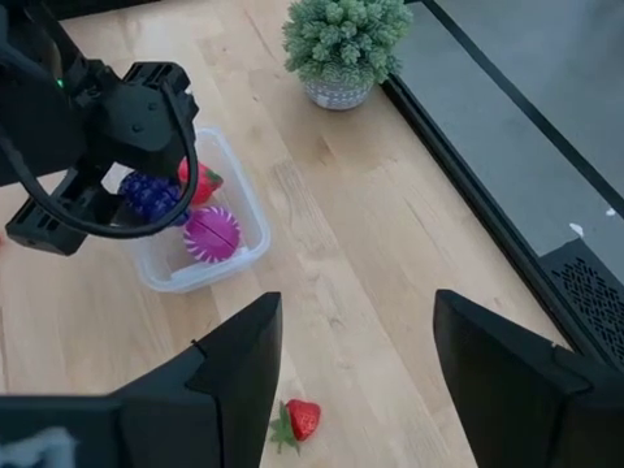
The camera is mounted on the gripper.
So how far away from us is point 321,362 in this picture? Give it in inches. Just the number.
15.1
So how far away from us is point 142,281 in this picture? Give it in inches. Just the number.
16.4
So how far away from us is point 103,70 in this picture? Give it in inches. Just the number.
10.9
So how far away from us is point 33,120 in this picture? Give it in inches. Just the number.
7.8
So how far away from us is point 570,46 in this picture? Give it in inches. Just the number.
79.7
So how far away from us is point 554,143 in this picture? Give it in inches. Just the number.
66.3
